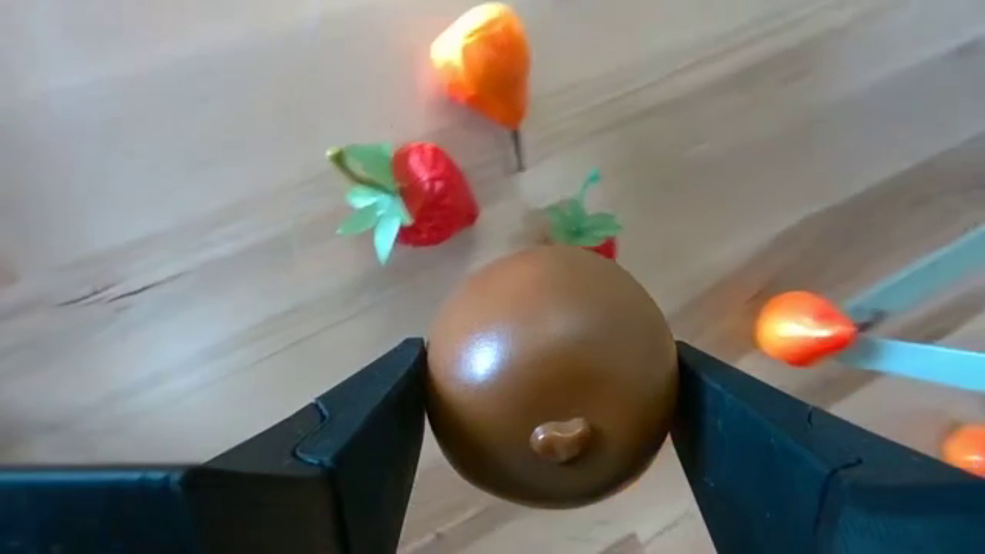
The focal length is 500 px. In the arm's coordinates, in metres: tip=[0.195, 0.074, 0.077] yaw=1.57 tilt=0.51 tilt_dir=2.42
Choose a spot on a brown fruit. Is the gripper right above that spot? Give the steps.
Brown fruit: at (551, 353)
Going straight down, the gripper lands at: (541, 367)
Gap right in the image ≈ -0.010 m
Gap up in the image ≈ 0.007 m
Image right, in the arm's axes = (cos(yaw), sin(yaw)) = (cos(1.57), sin(1.57)) = (0.001, 1.000)
Image up, in the arm's axes = (-sin(yaw), cos(yaw)) = (-1.000, 0.001)
Move = gap right * image right + gap up * image up = -0.010 * (0.001, 1.000) + 0.007 * (-1.000, 0.001) = (-0.007, -0.010) m
Goal = tip + move = (0.195, 0.074) + (-0.007, -0.010) = (0.188, 0.064) m
Distance to move = sqrt((-0.007)^2 + (-0.010)^2) = 0.012 m
Lined up (within 0.02 m)? 0.012 < 0.02, so yes
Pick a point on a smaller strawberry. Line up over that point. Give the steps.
Smaller strawberry: at (582, 230)
Going straight down, the gripper lands at: (541, 367)
Gap right in the image ≈ 0.042 m
Gap up in the image ≈ 0.038 m
Image right, in the arm's axes = (cos(yaw), sin(yaw)) = (cos(1.57), sin(1.57)) = (0.001, 1.000)
Image up, in the arm's axes = (-sin(yaw), cos(yaw)) = (-1.000, 0.001)
Move = gap right * image right + gap up * image up = 0.042 * (0.001, 1.000) + 0.038 * (-1.000, 0.001) = (-0.038, 0.042) m
Goal = tip + move = (0.195, 0.074) + (-0.038, 0.042) = (0.157, 0.116) m
Distance to move = sqrt((-0.038)^2 + 0.042^2) = 0.057 m
Lined up already (within 0.02 m)? 0.057 >= 0.02, so no
